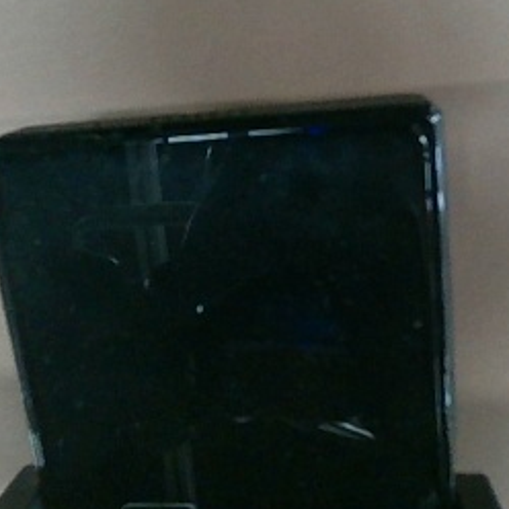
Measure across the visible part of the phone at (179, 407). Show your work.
Real size ≈ 6.8 cm
Opposite edges: (30, 413), (451, 397)
Size in the image = √((451 - 30)² + (413 - 397)²) = 421 px
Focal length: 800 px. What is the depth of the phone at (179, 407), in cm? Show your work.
Distance = focal length · real size / size in the image = 800 · 6.8 / 421 = 12.9 cm
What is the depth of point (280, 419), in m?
0.13
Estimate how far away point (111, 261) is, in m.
0.12
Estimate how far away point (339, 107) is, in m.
0.12
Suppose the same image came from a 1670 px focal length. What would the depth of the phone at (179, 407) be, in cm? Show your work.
Distance = focal length · real size / size in the image = 1670 · 6.8 / 421 = 27.0 cm
